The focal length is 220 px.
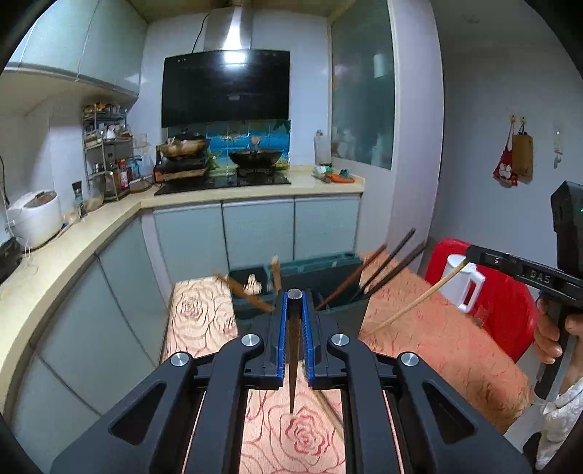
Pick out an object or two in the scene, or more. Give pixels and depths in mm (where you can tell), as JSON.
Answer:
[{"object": "dark chopstick", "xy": [292, 368]}, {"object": "rose-patterned bench", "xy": [196, 321], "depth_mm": 425}, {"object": "pale chopstick", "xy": [411, 304]}]

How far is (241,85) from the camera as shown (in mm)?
1148

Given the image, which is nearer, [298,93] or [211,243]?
[211,243]

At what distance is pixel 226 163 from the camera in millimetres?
1463

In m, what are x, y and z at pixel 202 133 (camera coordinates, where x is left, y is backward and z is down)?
(0.605, -1.326, -0.743)

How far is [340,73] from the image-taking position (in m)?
1.186

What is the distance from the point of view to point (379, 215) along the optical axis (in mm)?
1054

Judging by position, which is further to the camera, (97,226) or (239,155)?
(239,155)

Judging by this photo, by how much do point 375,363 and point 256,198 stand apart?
1.061m

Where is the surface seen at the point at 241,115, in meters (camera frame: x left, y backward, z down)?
(0.313, -1.244, -0.809)

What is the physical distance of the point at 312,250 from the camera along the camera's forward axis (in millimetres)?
1272

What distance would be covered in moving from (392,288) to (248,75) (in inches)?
55.97

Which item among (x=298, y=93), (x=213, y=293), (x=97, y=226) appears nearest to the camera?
(x=213, y=293)

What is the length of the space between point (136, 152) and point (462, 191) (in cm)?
280.5

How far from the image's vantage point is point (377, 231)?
108.8cm

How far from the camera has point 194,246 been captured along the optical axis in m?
1.095

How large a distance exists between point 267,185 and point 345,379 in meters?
1.104

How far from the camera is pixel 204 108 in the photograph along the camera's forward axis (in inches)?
45.58
